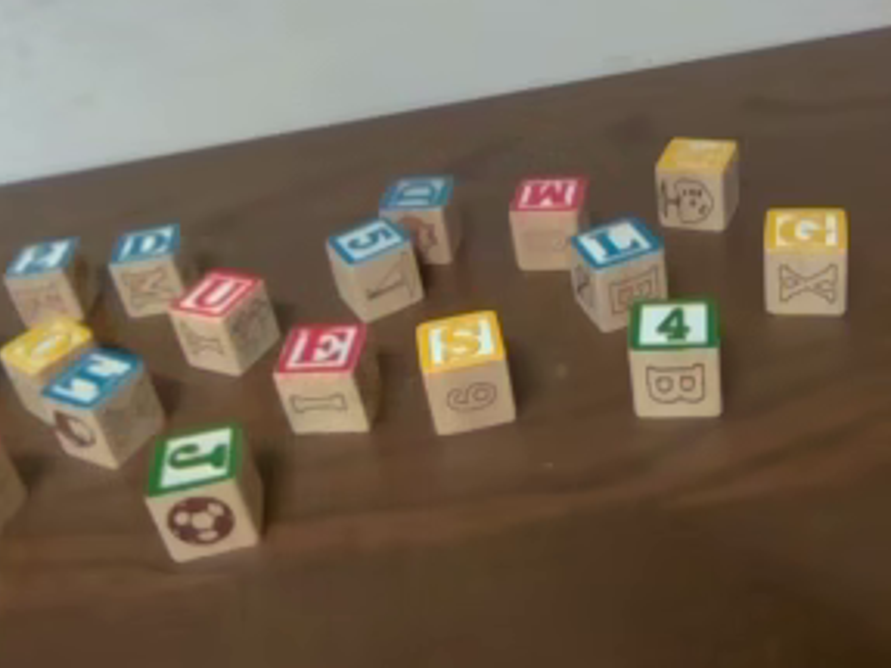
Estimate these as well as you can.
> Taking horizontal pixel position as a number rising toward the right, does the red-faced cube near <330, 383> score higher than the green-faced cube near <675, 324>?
no
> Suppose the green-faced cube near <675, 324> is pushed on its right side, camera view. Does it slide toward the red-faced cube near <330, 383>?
yes
